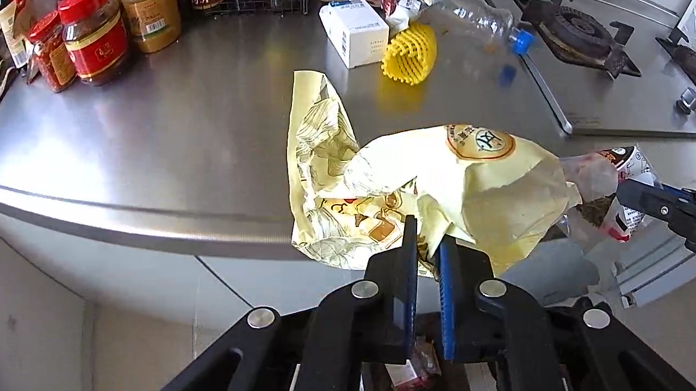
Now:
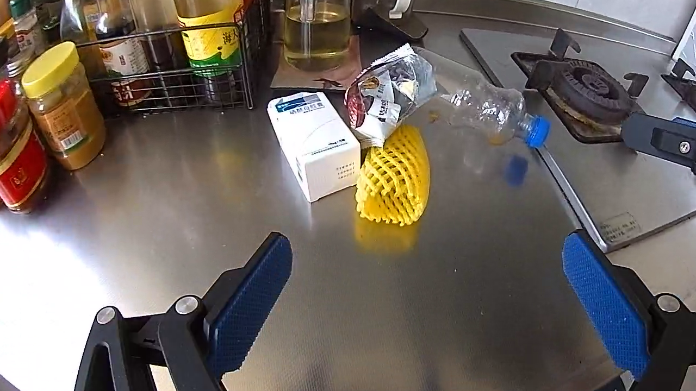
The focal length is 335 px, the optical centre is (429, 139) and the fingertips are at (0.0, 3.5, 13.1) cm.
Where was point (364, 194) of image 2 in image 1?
[388, 55]
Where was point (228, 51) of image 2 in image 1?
out of view
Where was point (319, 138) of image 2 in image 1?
[361, 21]
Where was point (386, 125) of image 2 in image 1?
[410, 12]
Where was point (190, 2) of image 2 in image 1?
out of view
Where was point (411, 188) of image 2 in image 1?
[421, 55]
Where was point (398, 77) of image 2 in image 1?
out of view
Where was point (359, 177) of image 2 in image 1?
[386, 49]
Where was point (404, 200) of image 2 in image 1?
[415, 61]
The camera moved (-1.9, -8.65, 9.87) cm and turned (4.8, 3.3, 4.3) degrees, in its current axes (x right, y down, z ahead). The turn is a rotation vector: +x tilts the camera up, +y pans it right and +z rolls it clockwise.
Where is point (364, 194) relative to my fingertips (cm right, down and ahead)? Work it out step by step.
Same point in image 1: (388, 55)
Lens distortion: small
Corrected for the turn = (388, 55) rotated by (-4.8, -3.3, -4.3) degrees = (364, 88)
Shift in y = 88 - 194 = -106 px
Pixels from centre = 88 - 139 = -51 px
Depth = (focal length * move down - pixels from centre * move ahead) / shift = (335 * (-8.65) - (-51) * 9.87) / (-106) = (-2897.75 - (-503.37)) / (-106) = -2394.38 / (-106) = 22.6 cm
Right of the camera = (x - centre x) * depth / focal length = (364 - 429) * 22.6 / 335 = -4.4 cm
Down from the camera = (y - centre y) * depth / focal length = (194 - 139) * 22.6 / 335 = 3.7 cm
Offset = (right, down, depth) - fingertips = (-4.4, 3.7, 22.6) - (0.0, 3.5, 13.1) = (-4.4, 0.2, 9.5) cm
Between the fingers? no
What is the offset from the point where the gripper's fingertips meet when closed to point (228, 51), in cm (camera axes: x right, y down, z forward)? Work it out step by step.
Same point in image 1: out of view, so can't triangulate
Estimated depth ~ 25.7 cm
Right of the camera ~ -18.3 cm
Down from the camera ~ -8.0 cm
Offset = (right, down, depth) - fingertips = (-18.3, -8.0, 25.7) - (0.0, 3.5, 13.1) = (-18.3, -11.5, 12.6) cm
Between the fingers? no
